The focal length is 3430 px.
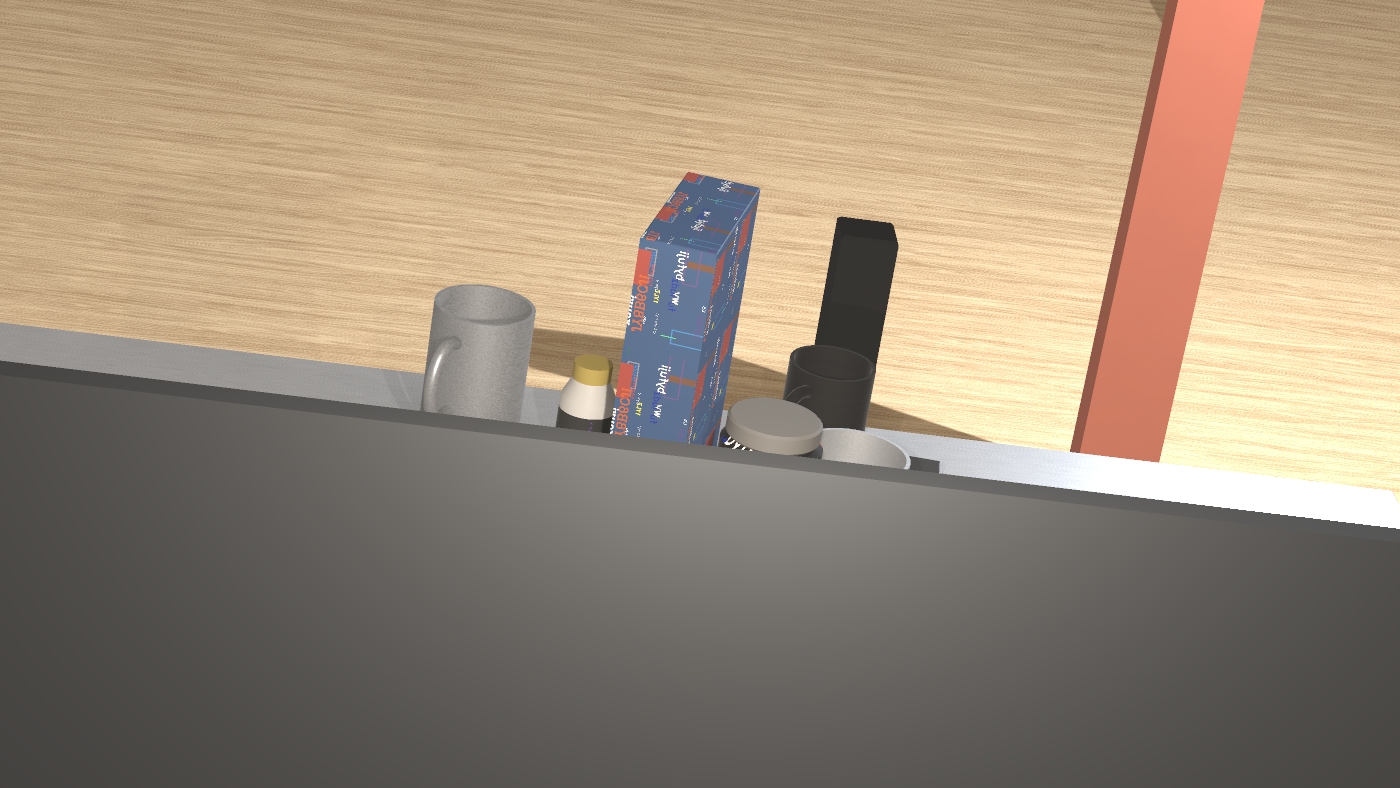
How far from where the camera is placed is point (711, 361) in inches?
102.38

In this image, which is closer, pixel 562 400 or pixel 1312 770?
pixel 1312 770

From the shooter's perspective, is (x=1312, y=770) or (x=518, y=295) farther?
(x=518, y=295)

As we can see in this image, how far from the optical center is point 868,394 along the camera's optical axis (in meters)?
2.734

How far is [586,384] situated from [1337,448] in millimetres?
2211

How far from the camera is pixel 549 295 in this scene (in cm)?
468.5

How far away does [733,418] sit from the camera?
243.9 centimetres

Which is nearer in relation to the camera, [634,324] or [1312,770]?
[1312,770]

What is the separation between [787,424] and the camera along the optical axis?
2443mm

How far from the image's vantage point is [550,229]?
4908 mm

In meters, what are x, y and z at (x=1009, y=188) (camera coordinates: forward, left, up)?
(5.360, -0.484, 0.321)

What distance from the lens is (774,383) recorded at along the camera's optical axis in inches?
178.26

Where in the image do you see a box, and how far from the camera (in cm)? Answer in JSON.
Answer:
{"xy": [685, 312], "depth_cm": 252.7}

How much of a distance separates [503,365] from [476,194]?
2.357 m

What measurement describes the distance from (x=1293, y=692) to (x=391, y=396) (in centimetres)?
89.8

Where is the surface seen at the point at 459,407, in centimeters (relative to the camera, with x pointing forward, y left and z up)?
(266.3, 18.7, -1.0)

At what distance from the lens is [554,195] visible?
5033 millimetres

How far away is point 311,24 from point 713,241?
10.323ft
